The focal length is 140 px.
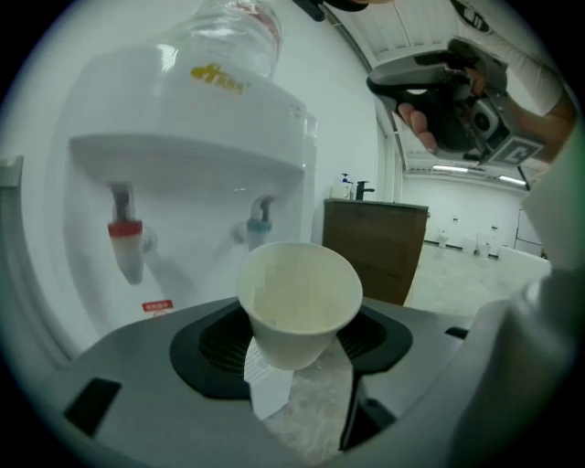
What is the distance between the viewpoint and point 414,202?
3776 millimetres

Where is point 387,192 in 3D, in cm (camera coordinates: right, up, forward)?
(198.2, 85.6, 253.0)

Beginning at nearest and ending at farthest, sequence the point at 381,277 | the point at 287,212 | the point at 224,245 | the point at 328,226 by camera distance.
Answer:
1. the point at 224,245
2. the point at 287,212
3. the point at 381,277
4. the point at 328,226

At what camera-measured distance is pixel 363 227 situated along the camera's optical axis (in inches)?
23.13

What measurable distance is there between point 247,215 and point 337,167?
787 mm

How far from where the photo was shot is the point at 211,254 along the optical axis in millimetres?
143

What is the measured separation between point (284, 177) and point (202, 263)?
145 millimetres

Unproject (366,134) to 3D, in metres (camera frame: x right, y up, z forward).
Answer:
(0.697, 0.941, 1.067)

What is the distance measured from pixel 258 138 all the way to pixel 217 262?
0.145 meters

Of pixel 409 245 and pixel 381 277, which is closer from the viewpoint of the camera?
pixel 409 245

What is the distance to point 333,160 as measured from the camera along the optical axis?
728 mm

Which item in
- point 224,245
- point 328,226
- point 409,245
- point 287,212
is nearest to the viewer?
point 224,245

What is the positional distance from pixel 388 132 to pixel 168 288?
12.408 ft

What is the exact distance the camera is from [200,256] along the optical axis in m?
0.135

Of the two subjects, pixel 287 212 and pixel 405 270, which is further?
pixel 405 270

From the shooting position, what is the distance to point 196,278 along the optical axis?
0.437ft

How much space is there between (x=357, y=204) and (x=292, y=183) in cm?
51.3

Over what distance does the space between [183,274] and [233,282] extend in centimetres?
6.1

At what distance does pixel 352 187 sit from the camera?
0.931 meters

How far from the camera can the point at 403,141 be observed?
2511 millimetres

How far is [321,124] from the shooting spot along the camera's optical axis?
61.2cm

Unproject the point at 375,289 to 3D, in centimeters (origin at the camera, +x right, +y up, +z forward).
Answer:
(39.1, -27.0, 57.5)
